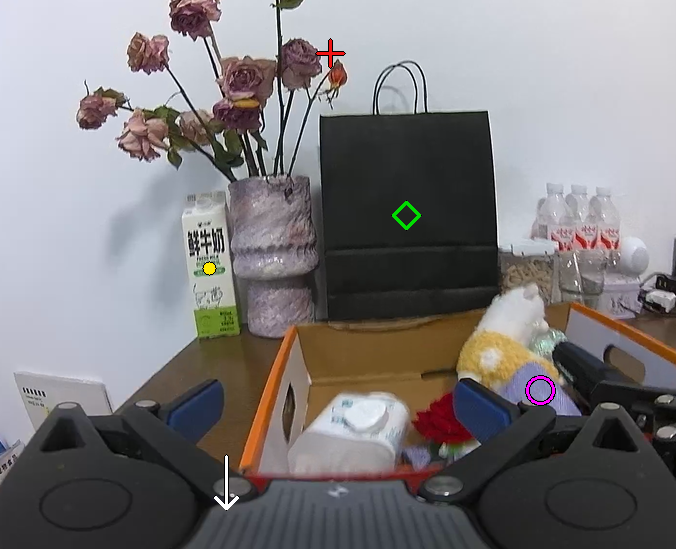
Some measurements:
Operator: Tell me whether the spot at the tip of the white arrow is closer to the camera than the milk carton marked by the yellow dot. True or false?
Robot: true
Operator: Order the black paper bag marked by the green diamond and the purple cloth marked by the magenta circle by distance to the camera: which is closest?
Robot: the purple cloth
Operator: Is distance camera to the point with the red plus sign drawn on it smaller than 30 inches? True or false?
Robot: true
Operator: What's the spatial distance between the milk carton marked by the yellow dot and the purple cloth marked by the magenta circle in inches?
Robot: 18.9 inches
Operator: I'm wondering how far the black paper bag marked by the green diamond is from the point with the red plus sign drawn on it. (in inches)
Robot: 13.3 inches
